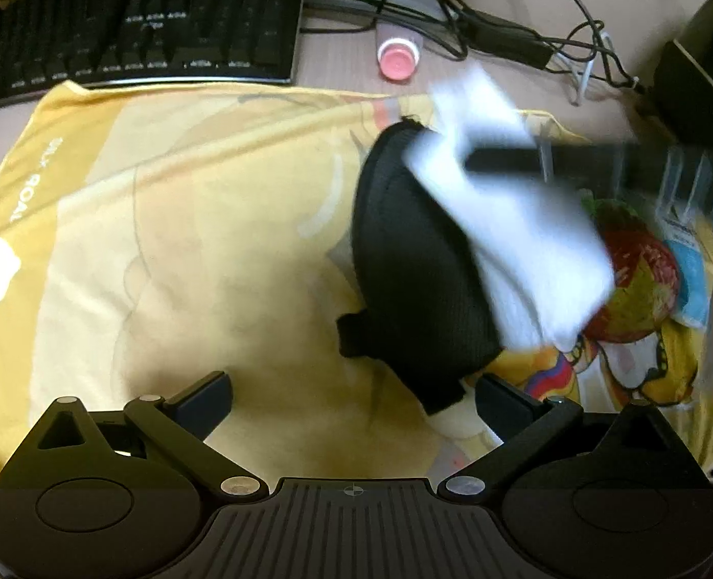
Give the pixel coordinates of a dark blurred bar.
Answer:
(607,160)

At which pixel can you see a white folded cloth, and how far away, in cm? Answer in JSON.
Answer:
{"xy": [521, 222], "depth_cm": 13.3}

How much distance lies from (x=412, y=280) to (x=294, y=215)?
0.253 ft

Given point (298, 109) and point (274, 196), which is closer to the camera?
point (274, 196)

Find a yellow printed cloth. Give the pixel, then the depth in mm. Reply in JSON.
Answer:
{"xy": [173, 232], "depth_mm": 178}

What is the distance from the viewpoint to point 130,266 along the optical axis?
0.165 meters

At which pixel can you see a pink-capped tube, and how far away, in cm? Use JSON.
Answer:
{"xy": [398, 55], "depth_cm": 25.1}

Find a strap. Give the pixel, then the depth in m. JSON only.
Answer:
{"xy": [357, 334], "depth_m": 0.156}

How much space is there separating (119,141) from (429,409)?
234 mm

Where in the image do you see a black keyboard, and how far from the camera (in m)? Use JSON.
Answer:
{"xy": [122, 22], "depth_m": 0.201}

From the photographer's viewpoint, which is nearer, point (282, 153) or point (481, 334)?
point (481, 334)

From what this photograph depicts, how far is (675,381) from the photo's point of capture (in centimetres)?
21.2

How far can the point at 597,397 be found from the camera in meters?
0.194

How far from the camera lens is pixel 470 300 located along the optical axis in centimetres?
16.3

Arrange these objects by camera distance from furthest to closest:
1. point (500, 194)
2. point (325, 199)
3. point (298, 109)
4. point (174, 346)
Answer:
point (298, 109)
point (325, 199)
point (174, 346)
point (500, 194)

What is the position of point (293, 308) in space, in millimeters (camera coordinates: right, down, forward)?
(-30, 9, 177)

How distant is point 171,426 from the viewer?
82 mm

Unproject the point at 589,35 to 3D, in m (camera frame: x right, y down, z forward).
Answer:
(0.319, -0.345, 0.362)

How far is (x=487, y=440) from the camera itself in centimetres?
16.9

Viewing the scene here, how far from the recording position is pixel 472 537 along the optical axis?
0.149 feet

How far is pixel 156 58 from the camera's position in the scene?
20.3cm

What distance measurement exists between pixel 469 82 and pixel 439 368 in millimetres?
121

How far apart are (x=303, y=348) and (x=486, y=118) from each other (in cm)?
12.5
